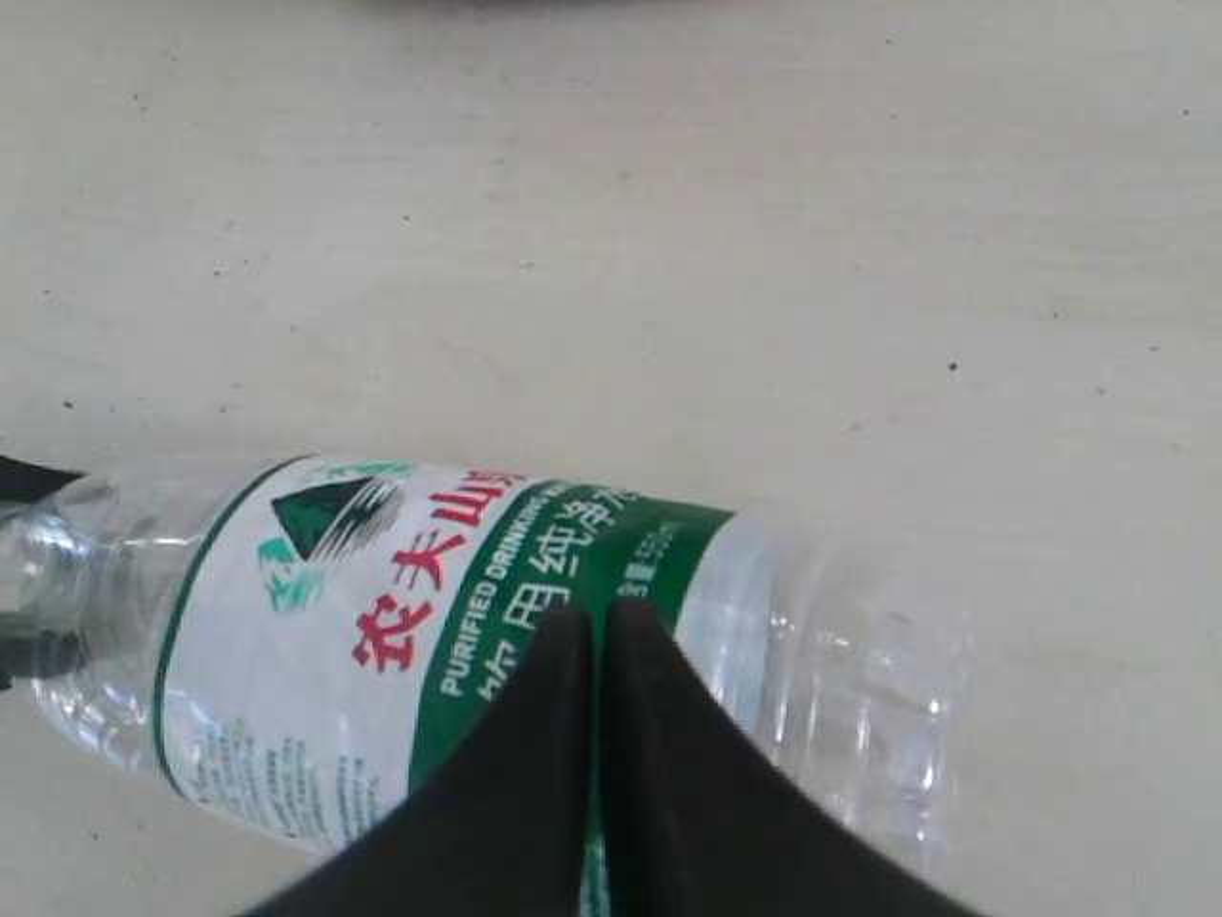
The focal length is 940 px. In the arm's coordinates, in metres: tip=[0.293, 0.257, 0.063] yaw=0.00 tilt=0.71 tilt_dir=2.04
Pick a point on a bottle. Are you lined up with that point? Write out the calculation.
Bottle: pixel (361, 631)
Spot straight below the gripper: (731, 672)
Gap right in the image ≈ -0.039 m
Gap up in the image ≈ 0.004 m
Image right, in the arm's axes = (cos(yaw), sin(yaw)) = (cos(0.00), sin(0.00)) = (1.000, 0.000)
Image up, in the arm's axes = (-sin(yaw), cos(yaw)) = (0.000, 1.000)
Move = gap right × image right + gap up × image up = -0.039 × (1.000, 0.000) + 0.004 × (0.000, 1.000) = (-0.039, 0.004) m
Goal = tip + move = (0.293, 0.257) + (-0.039, 0.004) = (0.254, 0.261) m
Length of the move = √((-0.039)² + 0.004²) = 0.039 m
Lined up (within 0.02 m)? 0.039 ≥ 0.02, so no
